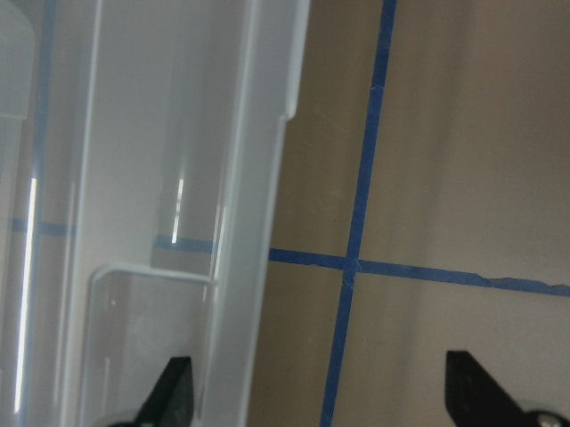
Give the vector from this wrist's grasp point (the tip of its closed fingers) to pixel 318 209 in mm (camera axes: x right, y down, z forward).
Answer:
(12, -61, 158)

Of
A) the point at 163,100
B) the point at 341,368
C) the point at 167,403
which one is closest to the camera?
the point at 167,403

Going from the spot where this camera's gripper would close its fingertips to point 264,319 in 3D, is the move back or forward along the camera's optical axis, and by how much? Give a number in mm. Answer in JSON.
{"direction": "forward", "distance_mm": 165}

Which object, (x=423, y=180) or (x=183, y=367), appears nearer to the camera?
(x=183, y=367)

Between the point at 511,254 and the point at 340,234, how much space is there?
139 millimetres

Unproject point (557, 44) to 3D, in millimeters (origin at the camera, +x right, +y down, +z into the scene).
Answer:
(205, -128, 313)

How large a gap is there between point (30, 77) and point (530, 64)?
368mm

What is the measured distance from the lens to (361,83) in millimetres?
308

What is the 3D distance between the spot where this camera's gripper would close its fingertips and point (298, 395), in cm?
19.5

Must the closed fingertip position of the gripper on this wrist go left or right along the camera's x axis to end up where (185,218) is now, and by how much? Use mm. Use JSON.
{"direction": "left", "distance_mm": 88}

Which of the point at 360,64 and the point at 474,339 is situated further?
the point at 474,339

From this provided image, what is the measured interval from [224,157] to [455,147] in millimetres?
176

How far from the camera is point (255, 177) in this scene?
31.2 cm

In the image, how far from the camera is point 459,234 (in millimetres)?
325

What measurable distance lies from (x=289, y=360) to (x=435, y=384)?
0.401ft

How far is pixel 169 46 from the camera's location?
29.8 cm

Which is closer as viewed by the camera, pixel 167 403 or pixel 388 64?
pixel 167 403

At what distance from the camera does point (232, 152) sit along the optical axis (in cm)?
30.9

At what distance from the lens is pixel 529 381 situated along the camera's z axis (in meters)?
0.343

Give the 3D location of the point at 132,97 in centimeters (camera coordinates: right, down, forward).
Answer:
(-11.2, -8.4, 30.1)

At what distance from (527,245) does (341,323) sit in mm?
161

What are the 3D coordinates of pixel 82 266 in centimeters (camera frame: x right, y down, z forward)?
(-15.5, 4.0, 31.3)

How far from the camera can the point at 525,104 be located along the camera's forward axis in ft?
1.039

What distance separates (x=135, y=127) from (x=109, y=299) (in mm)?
130

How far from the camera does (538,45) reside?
31.2cm

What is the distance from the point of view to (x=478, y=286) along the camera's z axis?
1.086 ft

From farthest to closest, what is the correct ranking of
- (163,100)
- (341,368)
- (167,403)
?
(341,368) > (163,100) > (167,403)
